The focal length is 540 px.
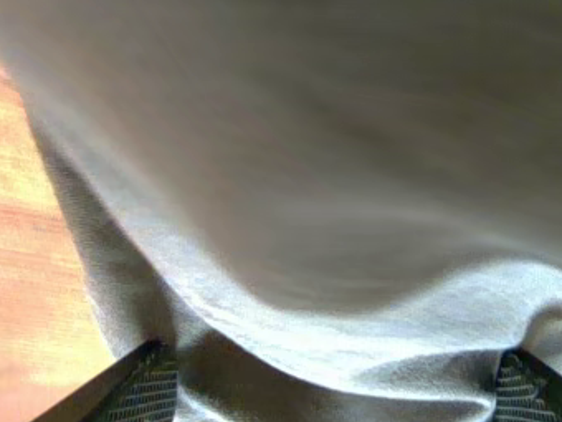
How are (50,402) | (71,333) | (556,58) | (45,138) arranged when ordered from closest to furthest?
(556,58), (45,138), (71,333), (50,402)

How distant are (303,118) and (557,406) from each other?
0.178 feet

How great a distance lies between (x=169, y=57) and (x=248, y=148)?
19 mm

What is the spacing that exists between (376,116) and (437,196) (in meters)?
0.018

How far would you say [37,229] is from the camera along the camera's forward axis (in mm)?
120

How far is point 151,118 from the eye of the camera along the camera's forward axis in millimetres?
87

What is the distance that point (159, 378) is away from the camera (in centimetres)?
9.6

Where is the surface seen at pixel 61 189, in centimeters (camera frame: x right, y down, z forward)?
(-4.0, -0.4, 10.5)

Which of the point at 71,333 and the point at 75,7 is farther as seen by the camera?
the point at 71,333

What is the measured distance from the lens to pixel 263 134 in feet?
0.280

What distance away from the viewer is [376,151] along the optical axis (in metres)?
0.083

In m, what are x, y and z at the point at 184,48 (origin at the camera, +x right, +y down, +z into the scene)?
(-0.014, -0.023, 0.077)

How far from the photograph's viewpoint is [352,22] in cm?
7.0

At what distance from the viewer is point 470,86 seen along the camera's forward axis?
7.4cm

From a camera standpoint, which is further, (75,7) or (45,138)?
(45,138)

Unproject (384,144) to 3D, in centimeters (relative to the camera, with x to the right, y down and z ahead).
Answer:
(1.6, -1.0, 8.2)

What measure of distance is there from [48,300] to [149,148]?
7.5cm

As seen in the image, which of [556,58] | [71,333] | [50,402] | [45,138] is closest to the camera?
[556,58]

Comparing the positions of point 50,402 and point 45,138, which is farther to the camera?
point 50,402

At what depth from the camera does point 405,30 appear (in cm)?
6.9

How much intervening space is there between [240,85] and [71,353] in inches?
4.94

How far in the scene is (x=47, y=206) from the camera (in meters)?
0.113
